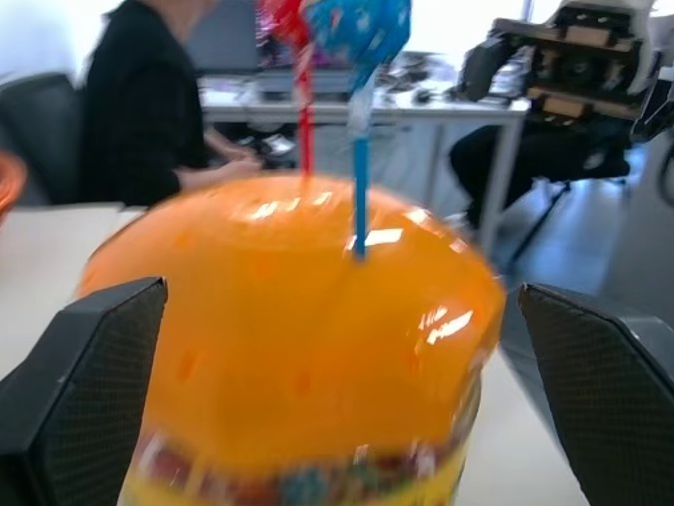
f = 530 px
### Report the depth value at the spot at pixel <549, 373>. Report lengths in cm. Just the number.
9.3

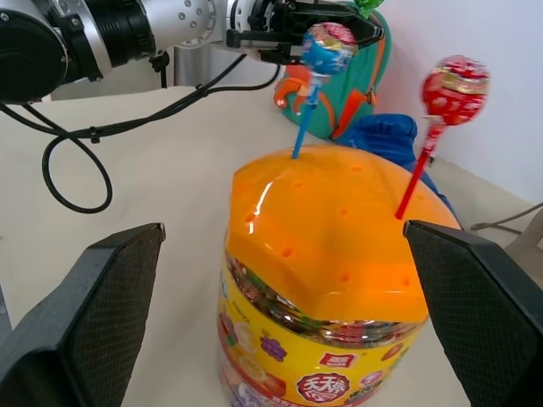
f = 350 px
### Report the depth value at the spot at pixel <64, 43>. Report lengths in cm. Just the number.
24.5

